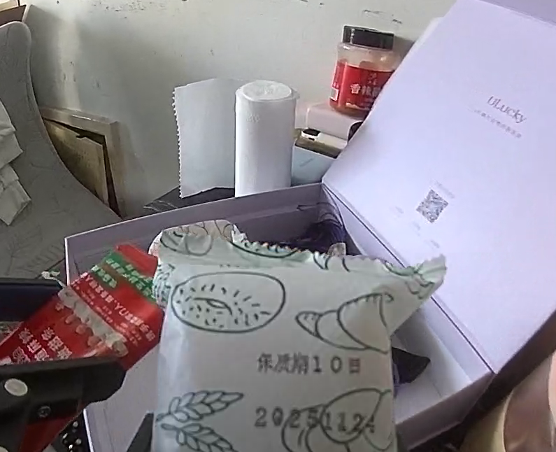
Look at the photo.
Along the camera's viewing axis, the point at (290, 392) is 0.08 m out.
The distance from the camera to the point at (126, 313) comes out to 0.16 m.
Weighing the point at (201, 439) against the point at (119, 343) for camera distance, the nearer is the point at (201, 439).
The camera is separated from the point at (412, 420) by 0.20 m.
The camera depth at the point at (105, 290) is 0.17 m.
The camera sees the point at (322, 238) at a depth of 0.37 m.
